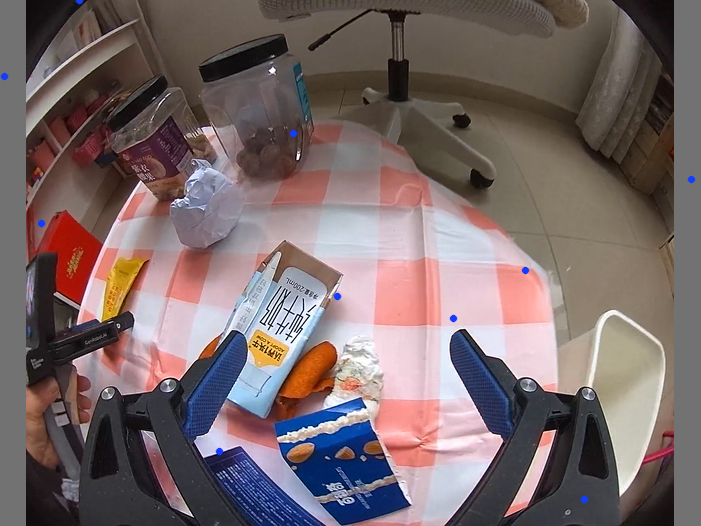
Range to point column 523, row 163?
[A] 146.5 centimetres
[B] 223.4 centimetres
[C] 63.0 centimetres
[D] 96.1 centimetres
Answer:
C
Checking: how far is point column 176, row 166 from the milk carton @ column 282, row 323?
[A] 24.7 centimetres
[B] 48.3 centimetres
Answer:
A
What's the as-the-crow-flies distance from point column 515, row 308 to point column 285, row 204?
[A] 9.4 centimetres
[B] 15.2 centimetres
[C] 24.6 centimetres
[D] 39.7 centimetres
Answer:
C
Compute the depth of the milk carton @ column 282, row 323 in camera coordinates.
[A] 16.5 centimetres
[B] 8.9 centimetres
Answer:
A
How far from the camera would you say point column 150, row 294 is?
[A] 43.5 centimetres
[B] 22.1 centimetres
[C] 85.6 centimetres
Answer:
B
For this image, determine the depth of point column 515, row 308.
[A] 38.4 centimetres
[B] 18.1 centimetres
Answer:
B
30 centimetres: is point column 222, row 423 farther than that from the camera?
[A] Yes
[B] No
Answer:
B
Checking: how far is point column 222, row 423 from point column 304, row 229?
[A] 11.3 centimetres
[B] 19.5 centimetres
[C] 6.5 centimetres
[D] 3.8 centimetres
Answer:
B
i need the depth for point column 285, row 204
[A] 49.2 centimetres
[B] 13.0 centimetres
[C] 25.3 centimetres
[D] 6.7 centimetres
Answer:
C
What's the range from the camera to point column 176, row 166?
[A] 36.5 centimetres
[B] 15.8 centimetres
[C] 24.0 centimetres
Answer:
C
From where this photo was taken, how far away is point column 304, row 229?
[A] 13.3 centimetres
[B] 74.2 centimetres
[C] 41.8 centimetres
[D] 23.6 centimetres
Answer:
D
